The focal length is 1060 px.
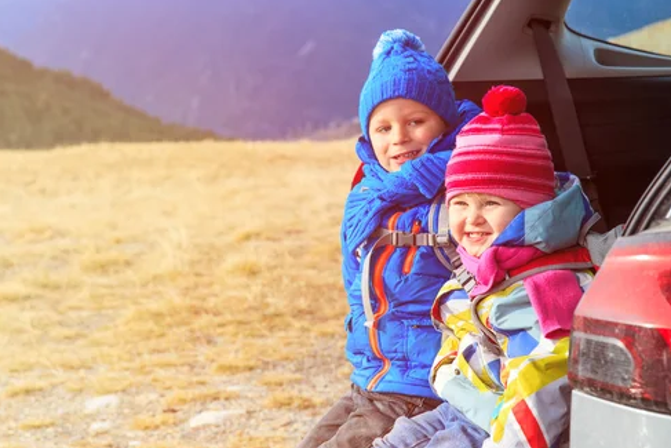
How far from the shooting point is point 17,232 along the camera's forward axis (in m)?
13.2

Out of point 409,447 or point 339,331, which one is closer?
point 409,447

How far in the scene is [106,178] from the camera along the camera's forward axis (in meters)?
18.0

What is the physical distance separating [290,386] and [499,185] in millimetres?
4384

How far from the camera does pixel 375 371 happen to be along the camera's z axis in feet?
8.58

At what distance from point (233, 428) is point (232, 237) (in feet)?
21.0

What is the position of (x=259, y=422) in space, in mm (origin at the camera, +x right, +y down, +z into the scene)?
(-401, 1048, 5591)

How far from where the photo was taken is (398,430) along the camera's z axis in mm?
2347

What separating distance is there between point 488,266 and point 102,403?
4779mm

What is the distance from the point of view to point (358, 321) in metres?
2.65

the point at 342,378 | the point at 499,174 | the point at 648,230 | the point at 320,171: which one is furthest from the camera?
the point at 320,171

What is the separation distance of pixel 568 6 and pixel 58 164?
56.0 ft

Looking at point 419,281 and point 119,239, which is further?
point 119,239

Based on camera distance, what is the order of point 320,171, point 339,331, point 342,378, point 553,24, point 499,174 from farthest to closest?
point 320,171 > point 339,331 > point 342,378 > point 553,24 > point 499,174

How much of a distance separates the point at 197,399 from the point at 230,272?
3.89 metres

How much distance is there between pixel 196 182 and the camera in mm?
17006

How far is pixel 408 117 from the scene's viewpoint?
8.69ft

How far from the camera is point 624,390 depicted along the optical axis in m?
1.55

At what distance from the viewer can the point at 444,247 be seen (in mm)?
2457

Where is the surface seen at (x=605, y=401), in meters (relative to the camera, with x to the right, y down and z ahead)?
(0.40, 0.26, 1.57)

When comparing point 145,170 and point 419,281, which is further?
point 145,170

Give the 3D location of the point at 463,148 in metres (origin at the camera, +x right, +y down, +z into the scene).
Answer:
(0.27, -0.16, 2.21)

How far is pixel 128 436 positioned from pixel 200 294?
3.77 m
